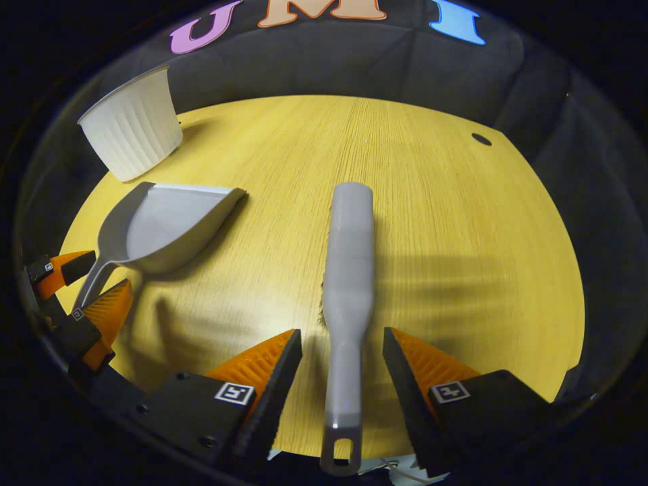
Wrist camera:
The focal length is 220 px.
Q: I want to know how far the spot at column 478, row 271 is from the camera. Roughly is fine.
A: The depth of the spot at column 478, row 271 is 21 cm.
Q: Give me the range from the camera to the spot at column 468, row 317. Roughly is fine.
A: From the lens, the spot at column 468, row 317 is about 18 cm away.
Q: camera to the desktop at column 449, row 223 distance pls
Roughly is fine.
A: Seen from the camera, the desktop at column 449, row 223 lies at a depth of 24 cm.
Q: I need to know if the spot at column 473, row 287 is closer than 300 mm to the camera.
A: yes
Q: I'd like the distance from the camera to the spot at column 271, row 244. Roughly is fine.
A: The distance from the camera to the spot at column 271, row 244 is 23 cm.
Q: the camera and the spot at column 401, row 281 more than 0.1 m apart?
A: yes
